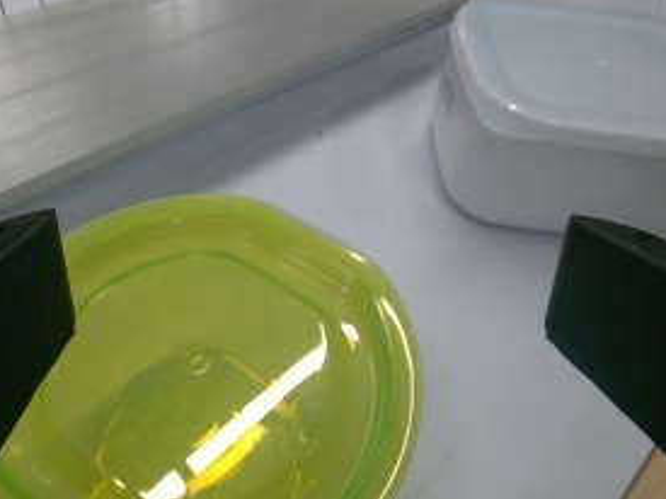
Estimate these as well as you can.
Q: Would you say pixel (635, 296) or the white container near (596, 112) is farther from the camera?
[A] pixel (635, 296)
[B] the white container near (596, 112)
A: [B]
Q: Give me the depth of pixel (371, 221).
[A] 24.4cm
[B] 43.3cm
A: [A]
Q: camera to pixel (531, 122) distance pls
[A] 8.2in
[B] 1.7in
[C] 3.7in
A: [A]
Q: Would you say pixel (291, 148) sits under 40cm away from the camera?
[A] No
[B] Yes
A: [B]
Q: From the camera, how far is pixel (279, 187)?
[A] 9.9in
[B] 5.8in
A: [A]
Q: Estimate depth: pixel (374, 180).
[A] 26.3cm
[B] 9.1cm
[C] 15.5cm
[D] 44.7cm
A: [A]
